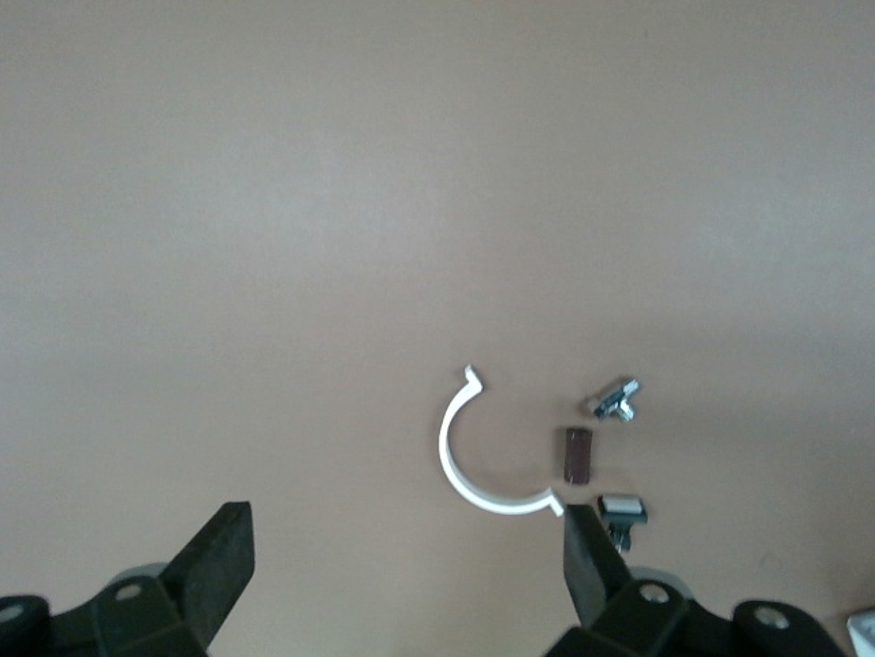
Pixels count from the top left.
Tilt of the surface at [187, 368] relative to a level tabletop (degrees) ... 0
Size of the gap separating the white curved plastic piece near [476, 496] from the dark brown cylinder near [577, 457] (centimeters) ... 2
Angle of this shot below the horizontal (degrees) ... 80
